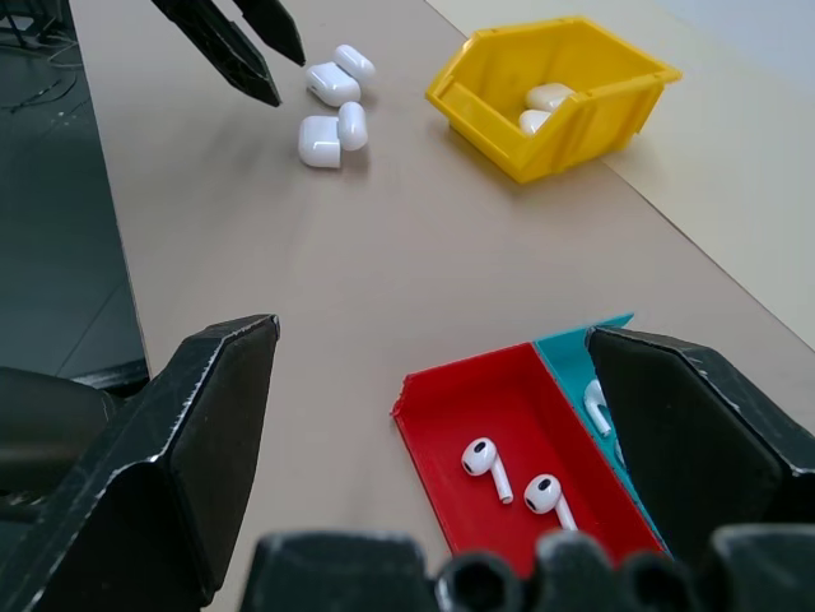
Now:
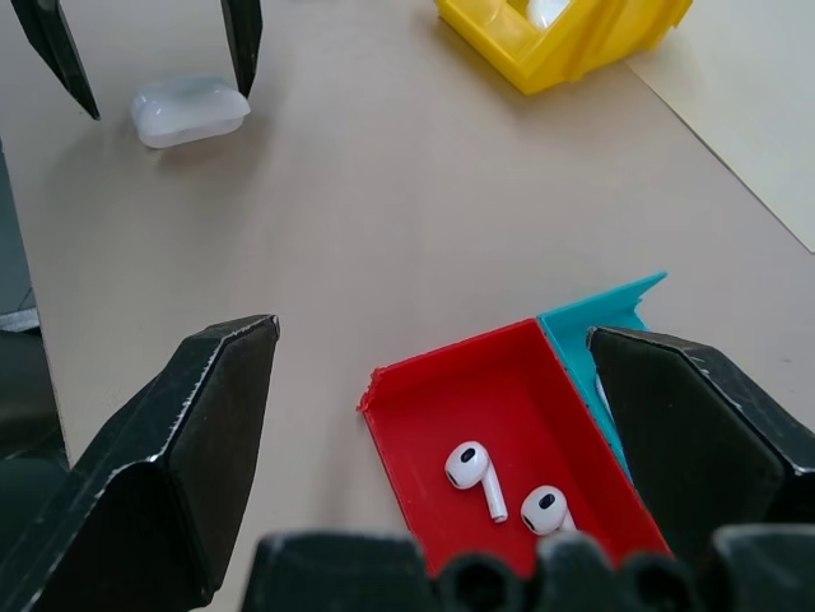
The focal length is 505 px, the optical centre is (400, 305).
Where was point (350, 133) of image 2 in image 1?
[381, 210]
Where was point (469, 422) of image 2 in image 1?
[480, 422]
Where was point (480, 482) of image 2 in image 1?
[490, 470]
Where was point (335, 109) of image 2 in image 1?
[369, 192]
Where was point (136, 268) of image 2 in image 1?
[218, 304]
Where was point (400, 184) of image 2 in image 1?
[421, 248]
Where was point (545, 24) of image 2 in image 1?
[533, 130]
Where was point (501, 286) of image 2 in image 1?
[503, 325]
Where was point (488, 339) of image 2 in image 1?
[493, 356]
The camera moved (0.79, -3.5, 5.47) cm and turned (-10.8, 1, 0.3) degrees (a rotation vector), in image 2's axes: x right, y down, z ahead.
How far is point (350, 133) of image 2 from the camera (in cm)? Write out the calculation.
Match in image 1: (381, 210)
Lens distortion: small
Corrected for the turn = (381, 210) rotated by (10.8, -1, -0.3) degrees = (370, 107)
Parallax in y = 107 - 133 = -26 px
Pixels from centre = 107 - 305 = -198 px
Depth = (focal length * move down - pixels from centre * move ahead) / parallax = (505 * (-3.5) - (-198) * 5.47) / (-26) = (-1767.5 - (-1083.06)) / (-26) = -684.44 / (-26) = 26.3 cm
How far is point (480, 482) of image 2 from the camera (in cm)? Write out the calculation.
Match in image 1: (490, 470)
Lens distortion: small
Corrected for the turn = (490, 470) rotated by (10.8, -1, -0.3) degrees = (478, 369)
Parallax in y = 369 - 482 = -113 px
Pixels from centre = 369 - 305 = 64 px
Depth = (focal length * move down - pixels from centre * move ahead) / parallax = (505 * (-3.5) - 64 * 5.47) / (-113) = (-1767.5 - 350.08) / (-113) = -2117.58 / (-113) = 18.7 cm
